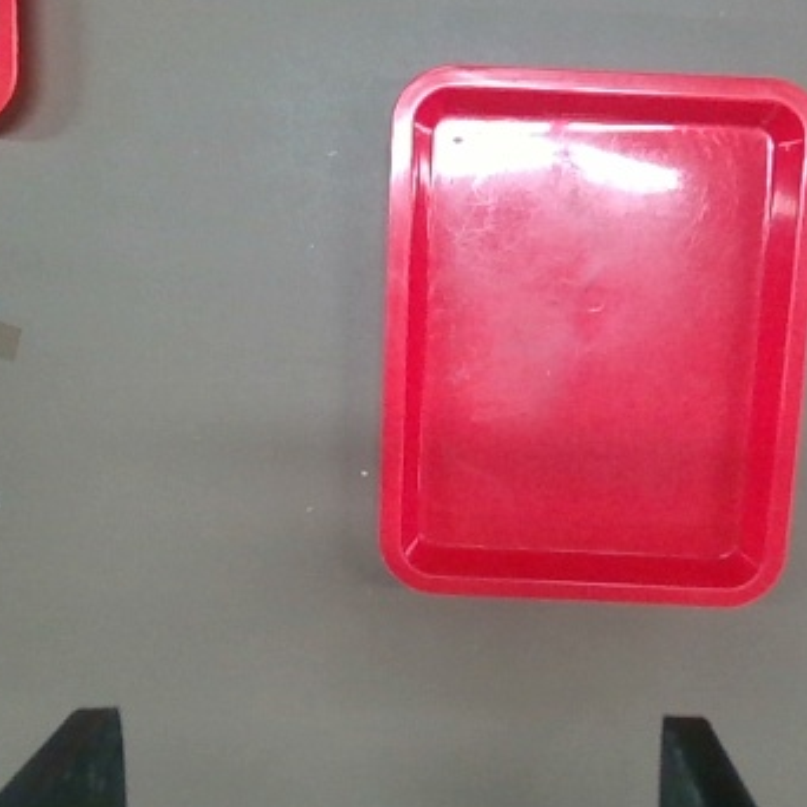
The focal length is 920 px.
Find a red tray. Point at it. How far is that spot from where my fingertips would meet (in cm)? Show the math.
Where the fingertips would meet: at (401, 734), depth ≈ 16.4 cm
Red tray: at (605, 239), depth ≈ 58.9 cm
Ahead = object depth − fingertip depth = 58.9 − 16.4 = 42.5 cm
Right of the fingertips ≈ 10.3 cm
Down from the fingertips ≈ -16.5 cm
Distance = √(ahead² + right² + down²) = √(42.5² + 10.3² + (-16.5)²) = 46.7 cm
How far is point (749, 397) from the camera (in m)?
0.600
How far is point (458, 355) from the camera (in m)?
0.605
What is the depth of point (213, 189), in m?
0.593
